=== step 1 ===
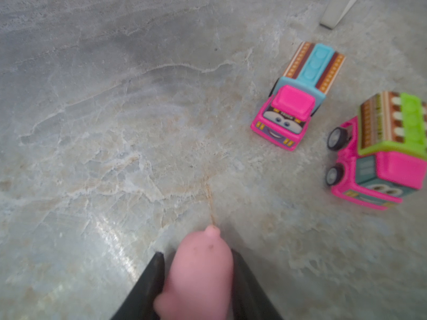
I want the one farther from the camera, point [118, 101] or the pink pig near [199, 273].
Point [118, 101].
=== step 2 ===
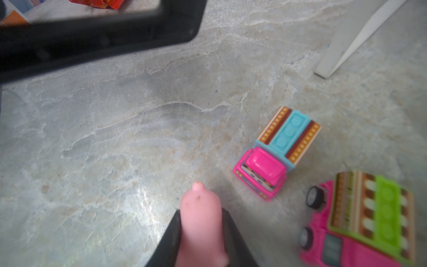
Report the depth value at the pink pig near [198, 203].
8.2 cm.
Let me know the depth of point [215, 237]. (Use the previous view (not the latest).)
8.8 cm.
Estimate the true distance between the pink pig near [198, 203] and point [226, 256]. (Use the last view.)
2.8 cm.
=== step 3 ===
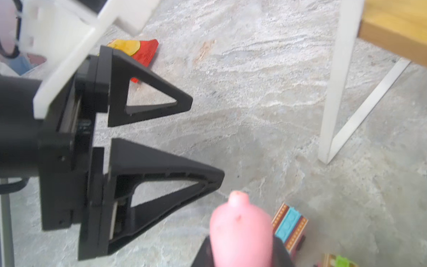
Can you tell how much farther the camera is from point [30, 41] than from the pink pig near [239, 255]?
5.5 cm.
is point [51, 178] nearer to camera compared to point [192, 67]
Yes.
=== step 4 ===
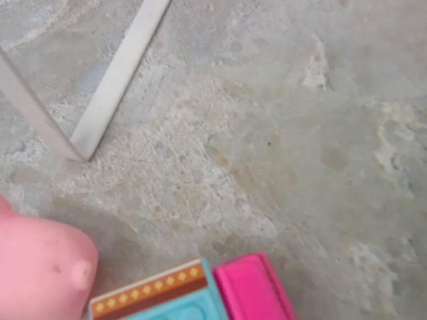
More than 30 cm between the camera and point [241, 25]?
No.
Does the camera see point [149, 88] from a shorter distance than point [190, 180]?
No.
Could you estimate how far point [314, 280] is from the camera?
11.4 cm.
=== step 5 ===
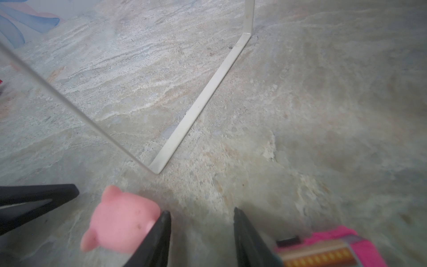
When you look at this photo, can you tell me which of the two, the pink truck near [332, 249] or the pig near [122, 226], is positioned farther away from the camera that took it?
The pig.
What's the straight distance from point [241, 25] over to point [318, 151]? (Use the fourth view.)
6.4 cm.
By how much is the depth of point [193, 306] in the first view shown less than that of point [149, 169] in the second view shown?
5.6 cm.
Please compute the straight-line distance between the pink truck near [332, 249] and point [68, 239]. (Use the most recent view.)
16.1 cm.
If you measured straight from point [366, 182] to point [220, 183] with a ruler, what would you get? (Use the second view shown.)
7.8 cm.
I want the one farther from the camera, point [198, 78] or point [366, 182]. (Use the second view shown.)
Point [198, 78].
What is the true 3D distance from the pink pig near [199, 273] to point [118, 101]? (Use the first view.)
12.3 cm.
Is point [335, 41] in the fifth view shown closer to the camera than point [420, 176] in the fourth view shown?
No.
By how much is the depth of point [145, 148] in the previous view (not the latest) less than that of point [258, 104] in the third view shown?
16.5 cm.
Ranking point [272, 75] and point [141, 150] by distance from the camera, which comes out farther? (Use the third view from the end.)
Point [272, 75].
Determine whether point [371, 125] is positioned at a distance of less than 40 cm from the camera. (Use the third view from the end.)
Yes.
